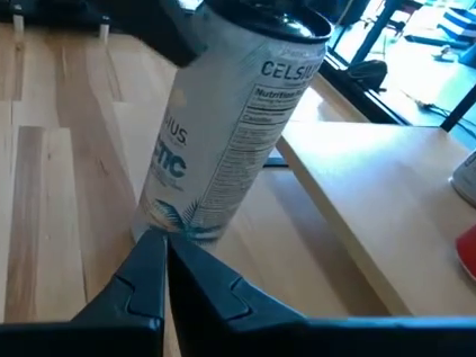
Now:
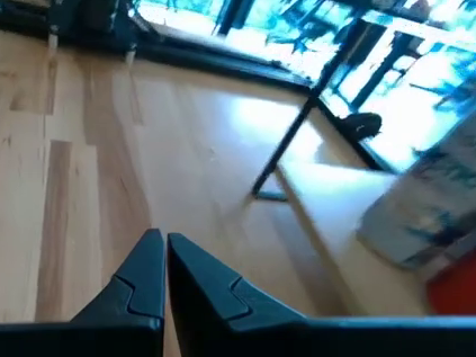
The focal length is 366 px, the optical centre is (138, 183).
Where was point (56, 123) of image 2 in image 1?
[25, 108]
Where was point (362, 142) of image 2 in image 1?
[368, 93]
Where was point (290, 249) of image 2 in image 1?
[295, 217]
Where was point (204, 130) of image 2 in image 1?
hidden
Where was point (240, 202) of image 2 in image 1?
hidden
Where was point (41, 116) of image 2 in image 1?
[7, 102]
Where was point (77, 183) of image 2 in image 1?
[49, 169]
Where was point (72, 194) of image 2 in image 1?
[44, 181]
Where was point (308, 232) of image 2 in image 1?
[313, 195]
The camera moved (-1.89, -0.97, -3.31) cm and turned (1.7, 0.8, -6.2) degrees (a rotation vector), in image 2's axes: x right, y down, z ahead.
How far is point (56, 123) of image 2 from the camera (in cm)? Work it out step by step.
Match in image 1: (25, 108)
Lens distortion: small
With the camera's turn undone = (25, 108) rotated by (-1.7, -0.8, 6.2) degrees = (28, 107)
Shift in x = 28 - 56 = -28 px
Pixels from centre = 28 - 138 = -110 px
Depth = (focal length · move right - pixels from centre · move ahead) / shift = (366 · (-1.89) - (-110) · (-3.31)) / (-28) = (-691.74 - 364.1) / (-28) = -1055.84 / (-28) = 37.7 cm
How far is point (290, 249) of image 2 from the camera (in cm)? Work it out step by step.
Match in image 1: (295, 217)
Lens distortion: small
With the camera's turn undone = (295, 217) rotated by (-1.7, -0.8, 6.2) degrees = (284, 244)
Shift in x = 284 - 290 = -6 px, too small to triangulate
Depth ≈ 32.9 cm
